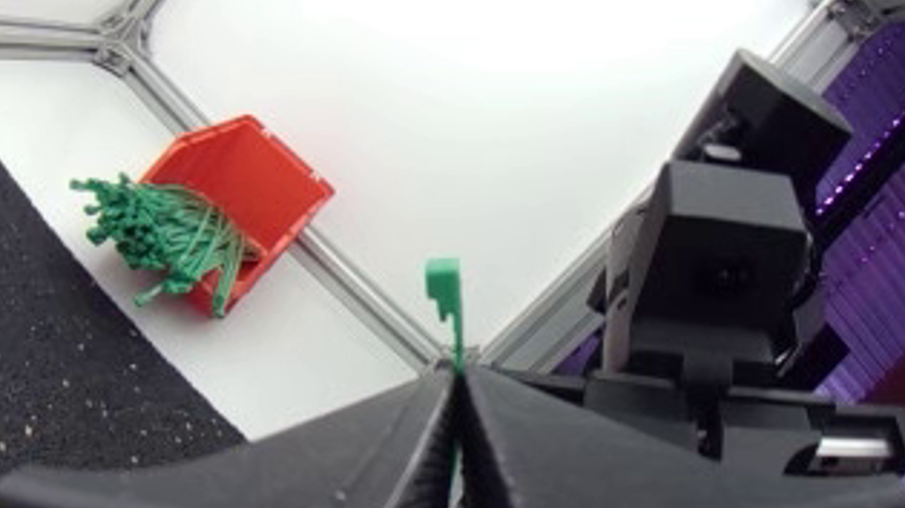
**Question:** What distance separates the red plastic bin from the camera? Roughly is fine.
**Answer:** 0.75 metres.

